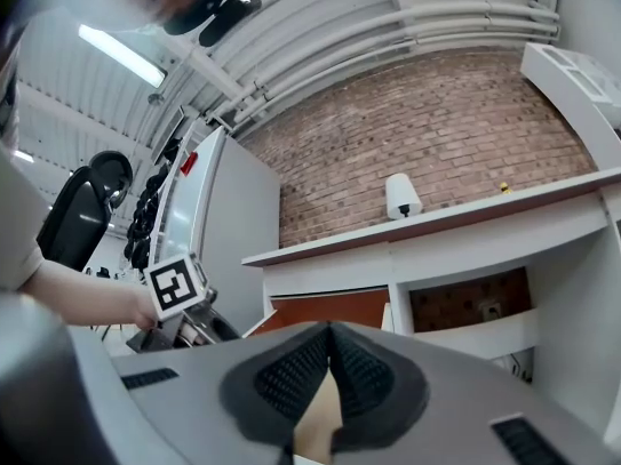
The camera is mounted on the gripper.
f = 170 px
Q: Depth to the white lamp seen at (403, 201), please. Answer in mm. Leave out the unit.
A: 680
